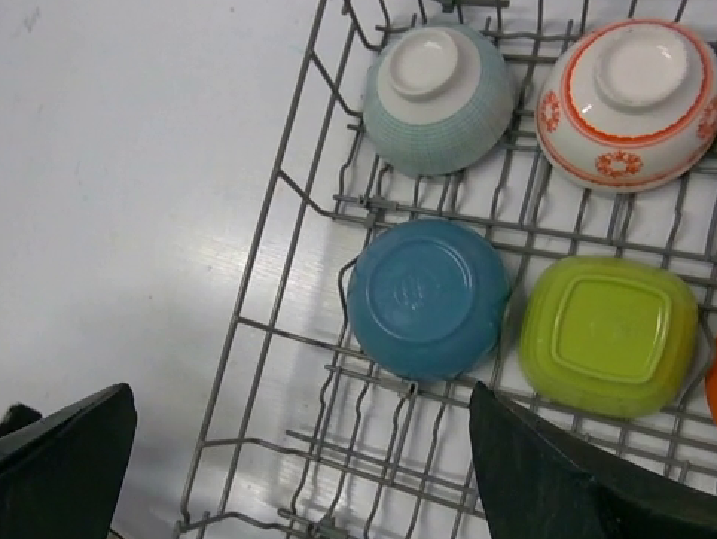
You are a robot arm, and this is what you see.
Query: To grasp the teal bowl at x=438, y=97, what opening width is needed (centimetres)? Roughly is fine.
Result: 10 centimetres or so.
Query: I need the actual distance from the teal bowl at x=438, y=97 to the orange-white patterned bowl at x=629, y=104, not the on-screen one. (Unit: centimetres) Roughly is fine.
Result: Approximately 12 centimetres.
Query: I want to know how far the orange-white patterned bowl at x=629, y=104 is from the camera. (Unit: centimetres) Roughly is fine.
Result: About 34 centimetres.
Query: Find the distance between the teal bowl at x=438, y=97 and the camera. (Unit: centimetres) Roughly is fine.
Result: The depth is 39 centimetres.
